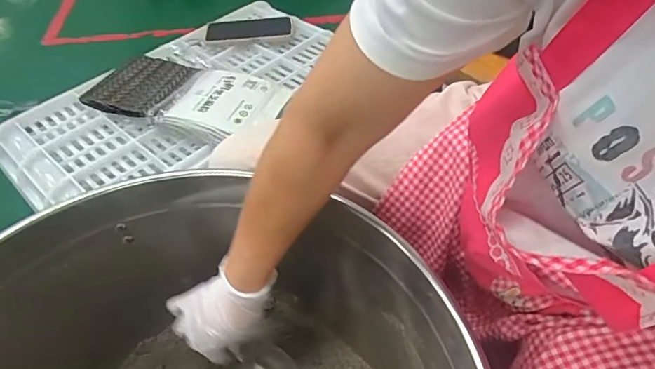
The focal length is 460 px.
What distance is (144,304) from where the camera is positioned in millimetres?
636

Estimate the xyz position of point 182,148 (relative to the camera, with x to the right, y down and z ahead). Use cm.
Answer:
(-21.4, -5.3, 67.6)

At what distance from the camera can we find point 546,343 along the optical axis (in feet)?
1.331

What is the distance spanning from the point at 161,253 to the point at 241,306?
174 mm

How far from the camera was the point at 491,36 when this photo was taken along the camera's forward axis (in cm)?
27.7

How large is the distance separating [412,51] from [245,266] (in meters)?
0.257

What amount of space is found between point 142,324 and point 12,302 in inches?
7.65

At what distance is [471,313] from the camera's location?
1.927 feet

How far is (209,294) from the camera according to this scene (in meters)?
0.508

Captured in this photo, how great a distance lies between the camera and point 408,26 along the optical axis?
0.270 metres

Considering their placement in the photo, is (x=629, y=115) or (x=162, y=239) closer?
(x=629, y=115)

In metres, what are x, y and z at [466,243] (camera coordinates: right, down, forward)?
(0.149, 0.063, 0.489)

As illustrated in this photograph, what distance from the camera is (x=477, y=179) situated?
13.65 inches

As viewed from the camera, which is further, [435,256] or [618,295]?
[435,256]

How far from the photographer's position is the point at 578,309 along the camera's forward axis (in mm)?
398

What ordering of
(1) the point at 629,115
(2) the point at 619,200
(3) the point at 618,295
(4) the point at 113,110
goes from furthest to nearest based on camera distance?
(4) the point at 113,110, (3) the point at 618,295, (2) the point at 619,200, (1) the point at 629,115

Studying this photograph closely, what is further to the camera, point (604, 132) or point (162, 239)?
point (162, 239)

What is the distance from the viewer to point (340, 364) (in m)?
0.670

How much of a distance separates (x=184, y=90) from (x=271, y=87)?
139 millimetres

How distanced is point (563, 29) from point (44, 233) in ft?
1.635

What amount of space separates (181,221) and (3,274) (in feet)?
0.604

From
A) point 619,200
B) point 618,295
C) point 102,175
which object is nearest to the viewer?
point 619,200

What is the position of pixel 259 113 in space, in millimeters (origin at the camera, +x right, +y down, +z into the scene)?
(-102, -106, 690)
